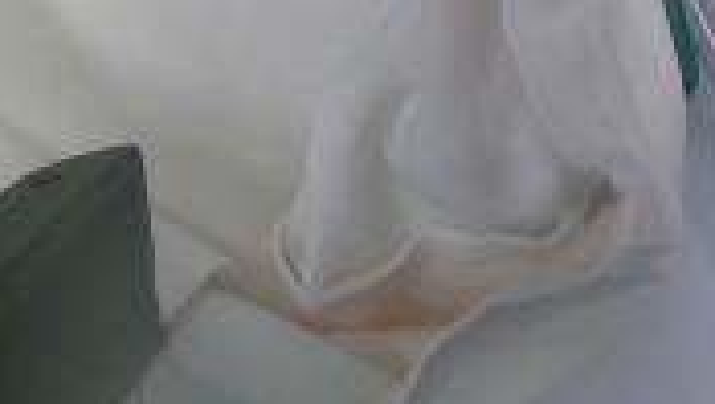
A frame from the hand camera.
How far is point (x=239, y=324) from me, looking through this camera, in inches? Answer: 8.2 in
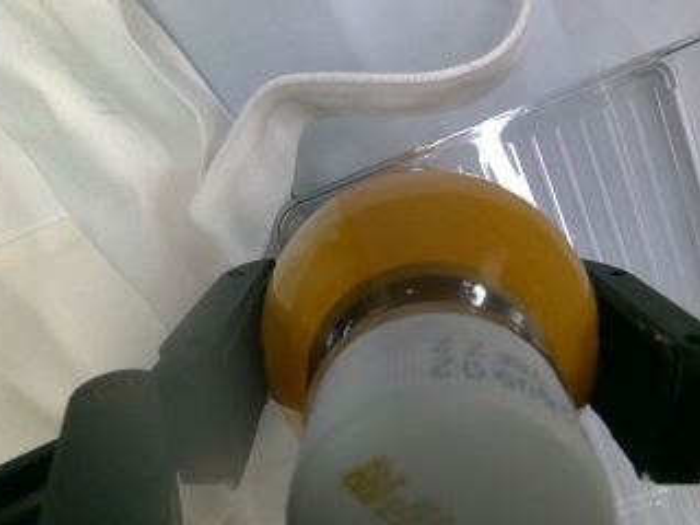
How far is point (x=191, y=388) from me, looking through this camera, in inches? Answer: 2.9 in
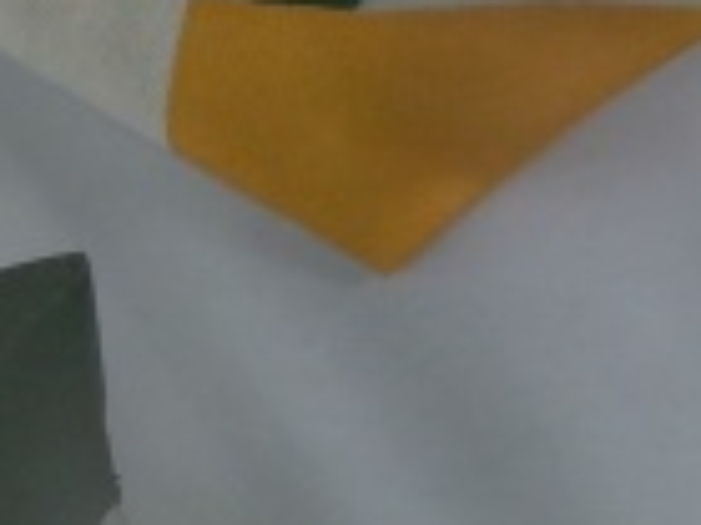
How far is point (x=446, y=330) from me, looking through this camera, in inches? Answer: 6.6 in
